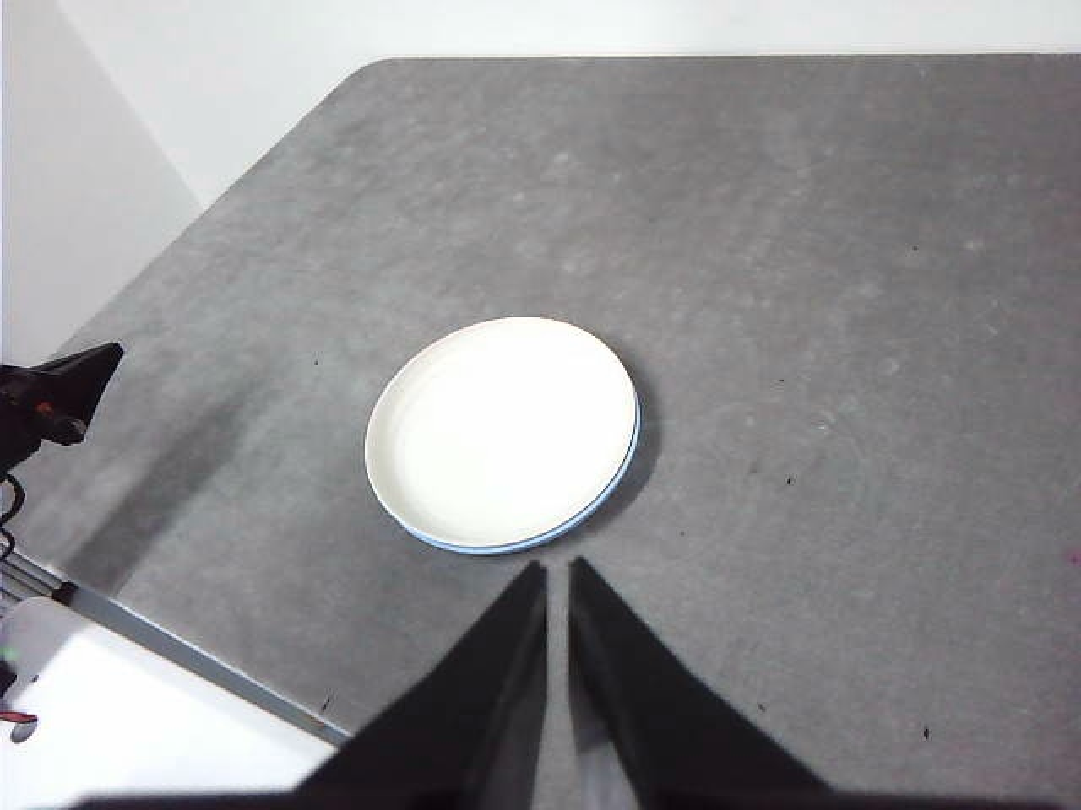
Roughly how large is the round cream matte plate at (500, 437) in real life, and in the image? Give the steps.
Actual span ≈ 19.9 cm
Edges: (379, 497), (625, 374)
Span in pixels = √((625 − 379)² + (497 − 374)²) = 275 px
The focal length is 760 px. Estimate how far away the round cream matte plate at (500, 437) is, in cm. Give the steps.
Distance = focal length × actual span ÷ span in pixels = 760 × 19.9 ÷ 275 = 55.0 cm
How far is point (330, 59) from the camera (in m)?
1.131
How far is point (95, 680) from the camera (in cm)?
53.7
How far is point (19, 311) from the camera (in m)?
1.346
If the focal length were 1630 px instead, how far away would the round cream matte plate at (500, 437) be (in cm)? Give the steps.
Distance = focal length × actual span ÷ span in pixels = 1630 × 19.9 ÷ 275 = 118.0 cm
